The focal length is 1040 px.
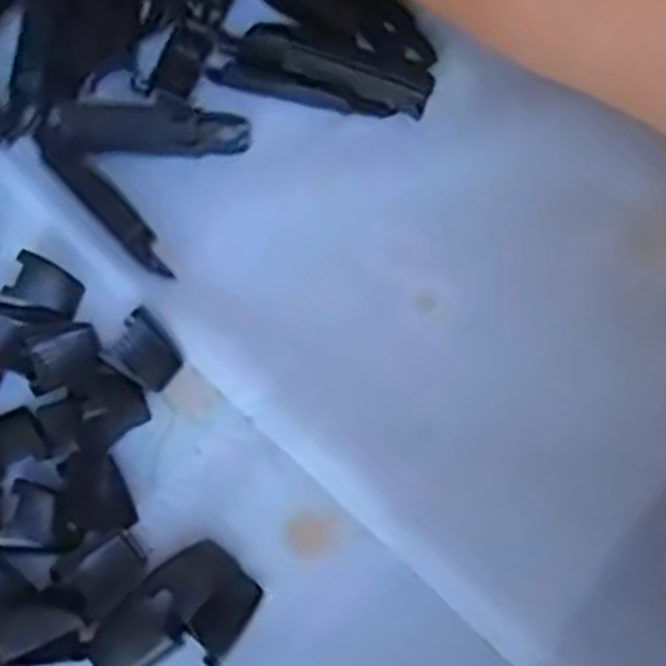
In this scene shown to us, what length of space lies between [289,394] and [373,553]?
50 millimetres

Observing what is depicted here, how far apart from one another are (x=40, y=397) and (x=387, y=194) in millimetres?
125

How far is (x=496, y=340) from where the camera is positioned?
321 millimetres

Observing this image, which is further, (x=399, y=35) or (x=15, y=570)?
(x=399, y=35)

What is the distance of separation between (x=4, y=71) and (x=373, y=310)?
14.8cm

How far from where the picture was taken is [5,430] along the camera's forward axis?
303mm

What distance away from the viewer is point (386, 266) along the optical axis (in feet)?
1.08

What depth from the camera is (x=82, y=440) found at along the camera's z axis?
30.2 cm

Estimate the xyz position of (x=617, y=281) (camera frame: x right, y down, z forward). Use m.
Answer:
(0.088, -0.017, 0.325)

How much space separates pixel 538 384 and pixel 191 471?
105 millimetres

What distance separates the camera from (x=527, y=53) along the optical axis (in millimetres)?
321

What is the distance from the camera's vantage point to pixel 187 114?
33.8 centimetres

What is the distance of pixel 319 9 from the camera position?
357 mm

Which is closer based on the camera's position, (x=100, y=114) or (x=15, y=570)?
(x=15, y=570)

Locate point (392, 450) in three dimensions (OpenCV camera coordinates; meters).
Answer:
(0.017, 0.033, 0.305)

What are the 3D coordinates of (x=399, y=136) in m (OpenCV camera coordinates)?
(0.022, -0.065, 0.340)

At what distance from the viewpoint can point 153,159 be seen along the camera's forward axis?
33.1 centimetres

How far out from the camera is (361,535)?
0.988ft

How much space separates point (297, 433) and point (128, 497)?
0.167ft

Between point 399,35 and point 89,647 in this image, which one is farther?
point 399,35

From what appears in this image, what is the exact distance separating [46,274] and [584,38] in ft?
0.59
